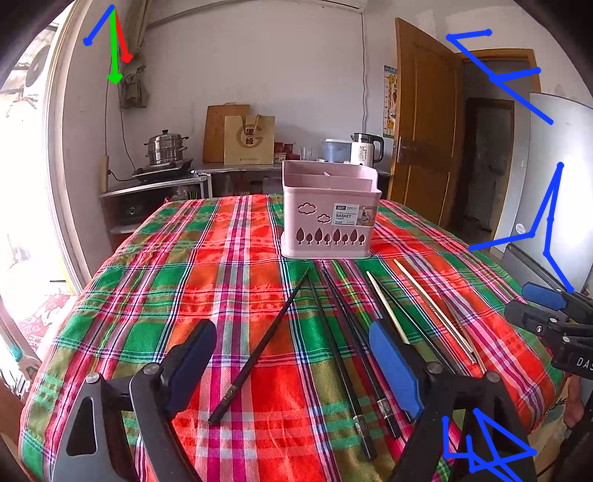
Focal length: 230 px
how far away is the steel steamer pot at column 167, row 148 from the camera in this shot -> 110.7 cm
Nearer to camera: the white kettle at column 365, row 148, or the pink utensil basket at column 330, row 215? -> the pink utensil basket
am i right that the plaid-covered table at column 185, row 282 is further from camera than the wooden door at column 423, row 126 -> no
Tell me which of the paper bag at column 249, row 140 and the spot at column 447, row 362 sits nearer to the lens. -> the spot at column 447, row 362
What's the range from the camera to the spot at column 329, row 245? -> 34.8 cm
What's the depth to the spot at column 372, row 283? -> 29.7 cm
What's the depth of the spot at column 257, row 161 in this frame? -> 131.7 cm
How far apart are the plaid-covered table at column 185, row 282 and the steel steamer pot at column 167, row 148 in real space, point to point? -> 125.4 cm
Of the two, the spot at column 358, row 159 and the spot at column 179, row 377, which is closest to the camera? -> the spot at column 179, row 377
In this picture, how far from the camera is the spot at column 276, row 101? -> 135.4 cm
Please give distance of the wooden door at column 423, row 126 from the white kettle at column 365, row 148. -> 53.3 cm
